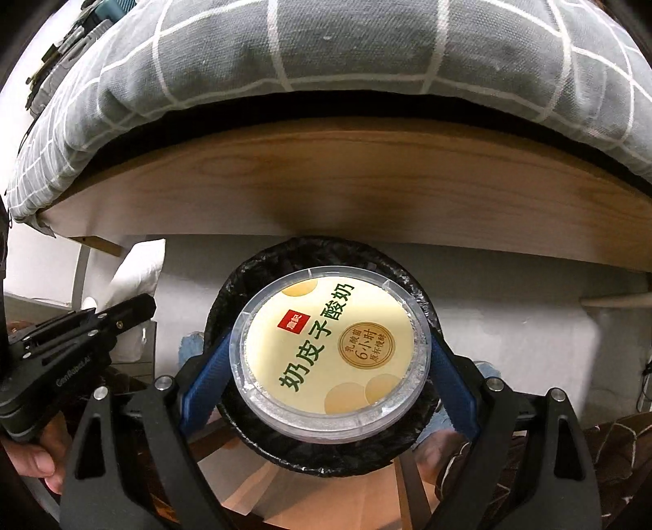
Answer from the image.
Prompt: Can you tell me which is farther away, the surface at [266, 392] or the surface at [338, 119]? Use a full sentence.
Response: Of the surface at [266, 392] and the surface at [338, 119], the camera is farther from the surface at [338, 119].

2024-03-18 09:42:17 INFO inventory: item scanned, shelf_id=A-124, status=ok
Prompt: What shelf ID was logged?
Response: The logged shelf ID is A-124.

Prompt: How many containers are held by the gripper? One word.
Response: One

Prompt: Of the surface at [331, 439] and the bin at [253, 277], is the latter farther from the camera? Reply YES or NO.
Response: YES

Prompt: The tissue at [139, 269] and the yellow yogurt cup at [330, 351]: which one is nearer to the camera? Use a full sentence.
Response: Out of the tissue at [139, 269] and the yellow yogurt cup at [330, 351], closest to the camera is the yellow yogurt cup.

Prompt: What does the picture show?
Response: A gripper holds a round plastic container with a pale yellow label over a black-lined bin, beside a wooden bed with checked bedding.

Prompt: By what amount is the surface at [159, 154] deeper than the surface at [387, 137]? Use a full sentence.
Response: The surface at [159, 154] is farther from the camera than the surface at [387, 137] by 2.6 cm.

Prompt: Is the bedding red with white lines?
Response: No, it's grey with white lines.

